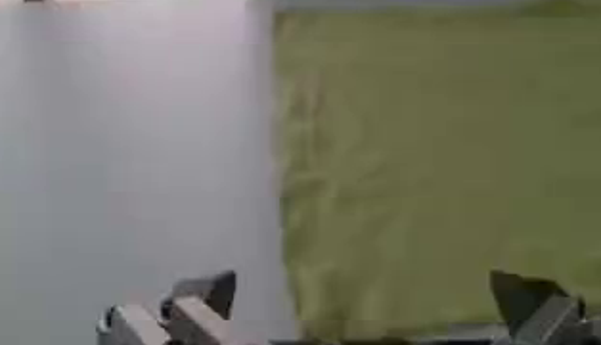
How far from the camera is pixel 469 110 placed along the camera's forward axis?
17.09 inches

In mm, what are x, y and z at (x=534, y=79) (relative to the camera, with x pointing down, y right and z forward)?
(-71, 179, 471)

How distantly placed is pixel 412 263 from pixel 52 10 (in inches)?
20.03

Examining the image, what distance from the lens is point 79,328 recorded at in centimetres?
28.6

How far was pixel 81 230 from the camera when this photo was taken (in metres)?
0.344

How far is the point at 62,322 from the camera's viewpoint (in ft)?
0.950

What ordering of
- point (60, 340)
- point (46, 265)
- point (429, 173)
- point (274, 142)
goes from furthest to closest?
point (274, 142) → point (429, 173) → point (46, 265) → point (60, 340)

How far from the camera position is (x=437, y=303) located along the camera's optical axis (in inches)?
11.18

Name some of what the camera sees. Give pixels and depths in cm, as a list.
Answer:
- shirt (575, 131): 40.3 cm

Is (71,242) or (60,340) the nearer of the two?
(60,340)

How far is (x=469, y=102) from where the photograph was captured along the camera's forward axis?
1.451 feet

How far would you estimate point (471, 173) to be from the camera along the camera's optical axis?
1.207 ft

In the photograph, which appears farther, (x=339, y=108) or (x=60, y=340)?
(x=339, y=108)

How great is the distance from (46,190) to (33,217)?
25 mm

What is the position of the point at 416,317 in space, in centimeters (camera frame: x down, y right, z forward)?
(6.3, 5.1, 27.8)

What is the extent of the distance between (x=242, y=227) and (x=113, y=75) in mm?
235

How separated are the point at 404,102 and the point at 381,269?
6.89 inches

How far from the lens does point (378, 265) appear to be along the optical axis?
30.7cm
